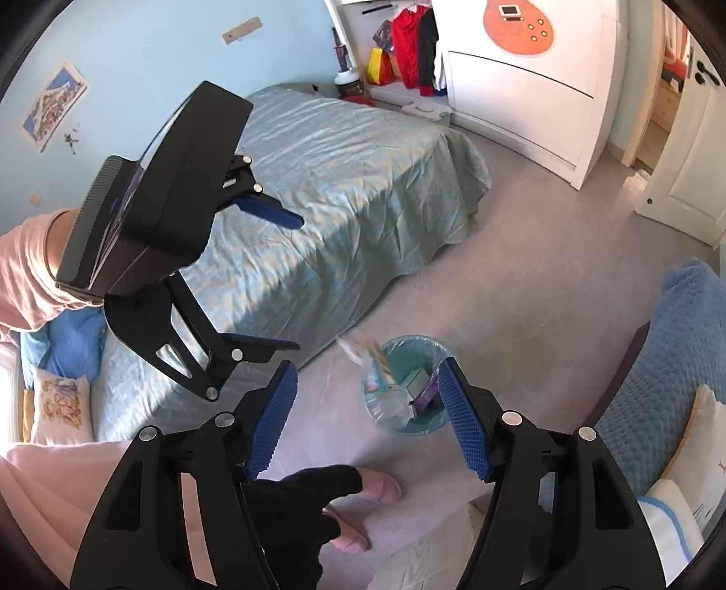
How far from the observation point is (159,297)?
11.4 cm

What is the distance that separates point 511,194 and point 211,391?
129.3 centimetres

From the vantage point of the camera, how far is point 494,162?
1159mm

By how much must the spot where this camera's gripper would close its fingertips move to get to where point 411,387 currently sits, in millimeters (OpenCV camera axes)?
(132, 225, 641)

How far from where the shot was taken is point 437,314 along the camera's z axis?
3.058ft

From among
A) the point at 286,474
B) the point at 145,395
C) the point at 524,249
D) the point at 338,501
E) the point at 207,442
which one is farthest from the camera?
the point at 524,249

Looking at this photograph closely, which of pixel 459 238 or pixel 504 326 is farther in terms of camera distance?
pixel 459 238

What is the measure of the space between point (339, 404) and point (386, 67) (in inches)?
82.97

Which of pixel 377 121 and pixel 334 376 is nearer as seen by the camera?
pixel 377 121

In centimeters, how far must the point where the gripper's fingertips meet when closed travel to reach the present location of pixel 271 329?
63.6

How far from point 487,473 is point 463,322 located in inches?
34.87

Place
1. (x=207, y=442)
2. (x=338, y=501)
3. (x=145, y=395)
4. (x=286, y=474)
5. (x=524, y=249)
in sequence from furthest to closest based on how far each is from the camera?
(x=524, y=249)
(x=286, y=474)
(x=338, y=501)
(x=145, y=395)
(x=207, y=442)

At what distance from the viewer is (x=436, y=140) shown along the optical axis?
0.679 meters

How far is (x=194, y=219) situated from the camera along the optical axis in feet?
0.211

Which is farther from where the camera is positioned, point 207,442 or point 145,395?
point 145,395

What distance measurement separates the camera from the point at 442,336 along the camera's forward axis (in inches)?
35.35

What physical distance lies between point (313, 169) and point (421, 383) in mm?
692

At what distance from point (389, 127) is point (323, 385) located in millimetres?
878

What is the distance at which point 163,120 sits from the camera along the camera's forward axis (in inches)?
44.47

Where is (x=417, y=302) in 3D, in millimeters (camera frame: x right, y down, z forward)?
(180, 19, 966)

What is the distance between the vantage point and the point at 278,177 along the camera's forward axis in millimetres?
772

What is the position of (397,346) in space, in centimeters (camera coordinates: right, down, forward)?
(7.8, 11.9, 67.2)

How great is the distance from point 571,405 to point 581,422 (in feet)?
0.247

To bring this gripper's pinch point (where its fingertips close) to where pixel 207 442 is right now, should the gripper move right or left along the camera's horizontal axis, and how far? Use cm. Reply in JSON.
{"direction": "left", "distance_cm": 4.6}

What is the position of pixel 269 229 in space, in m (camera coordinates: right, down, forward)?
(-0.252, -0.176, 0.683)

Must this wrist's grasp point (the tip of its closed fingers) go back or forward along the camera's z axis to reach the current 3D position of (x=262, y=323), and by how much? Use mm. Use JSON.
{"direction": "forward", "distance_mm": 548}

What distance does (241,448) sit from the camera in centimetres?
6.6
